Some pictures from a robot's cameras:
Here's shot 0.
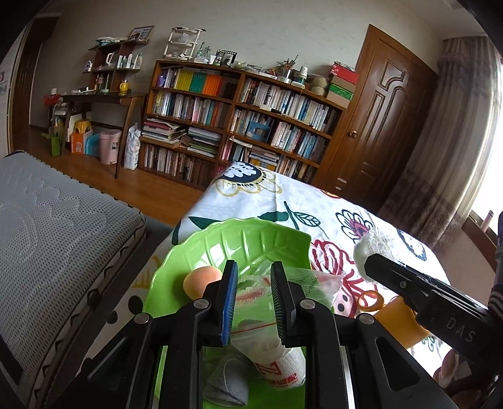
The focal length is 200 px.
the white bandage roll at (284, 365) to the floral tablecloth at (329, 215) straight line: 35 centimeters
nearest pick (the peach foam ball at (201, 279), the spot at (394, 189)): the peach foam ball at (201, 279)
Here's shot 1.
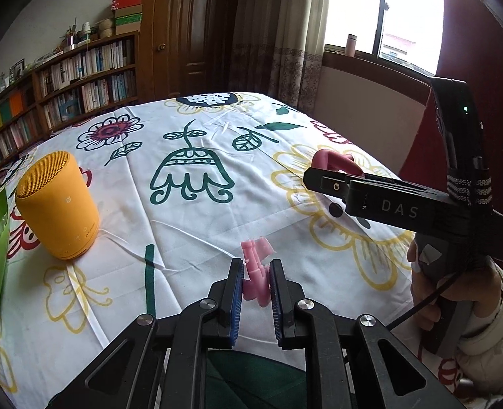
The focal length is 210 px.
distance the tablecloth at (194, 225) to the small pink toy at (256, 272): 9 centimeters
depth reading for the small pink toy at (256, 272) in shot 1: 11 centimeters
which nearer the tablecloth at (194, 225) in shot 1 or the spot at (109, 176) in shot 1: the tablecloth at (194, 225) in shot 1
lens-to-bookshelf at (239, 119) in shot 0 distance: 146 centimeters
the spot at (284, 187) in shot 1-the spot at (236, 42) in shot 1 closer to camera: the spot at (284, 187) in shot 1
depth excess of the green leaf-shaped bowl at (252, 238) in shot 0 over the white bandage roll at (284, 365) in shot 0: 14 centimeters
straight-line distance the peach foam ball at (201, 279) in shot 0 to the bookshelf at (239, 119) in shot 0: 150 centimeters
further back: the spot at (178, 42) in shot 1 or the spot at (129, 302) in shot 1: the spot at (178, 42) in shot 1
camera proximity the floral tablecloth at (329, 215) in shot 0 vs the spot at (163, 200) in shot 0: the floral tablecloth at (329, 215) in shot 0
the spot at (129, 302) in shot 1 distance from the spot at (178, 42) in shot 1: 184 centimeters
